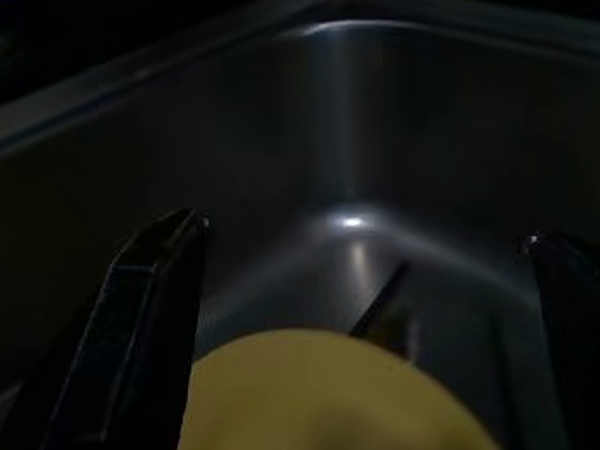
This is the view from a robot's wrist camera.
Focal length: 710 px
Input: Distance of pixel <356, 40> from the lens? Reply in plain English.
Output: 51.4cm or so.
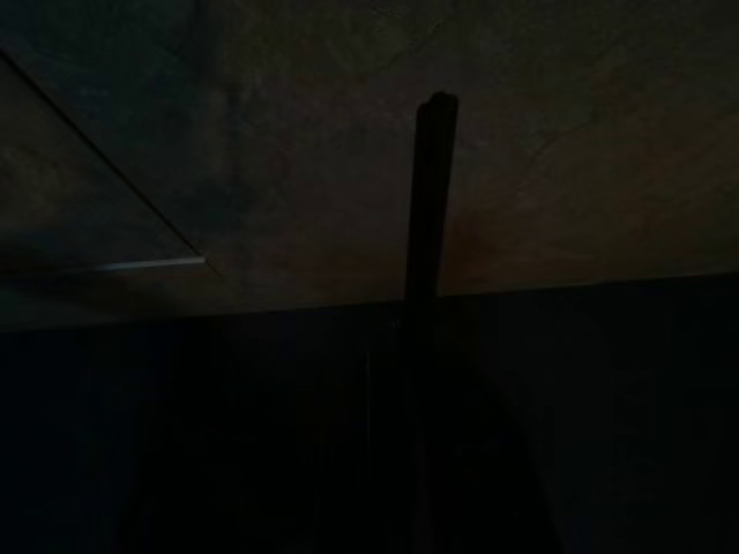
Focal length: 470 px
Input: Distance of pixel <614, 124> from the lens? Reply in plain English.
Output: 23.8cm or so.
